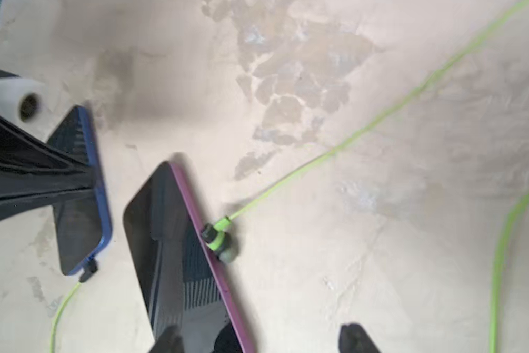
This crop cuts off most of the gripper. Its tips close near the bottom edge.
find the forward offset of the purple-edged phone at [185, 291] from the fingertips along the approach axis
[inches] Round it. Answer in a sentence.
In the gripper's forward direction, the gap from the tips to the purple-edged phone at [185, 291] measures 4 inches.
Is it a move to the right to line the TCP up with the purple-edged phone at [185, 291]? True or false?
False
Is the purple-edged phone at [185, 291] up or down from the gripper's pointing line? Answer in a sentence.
In the end effector's frame, the vertical direction toward the purple-edged phone at [185, 291] is down.
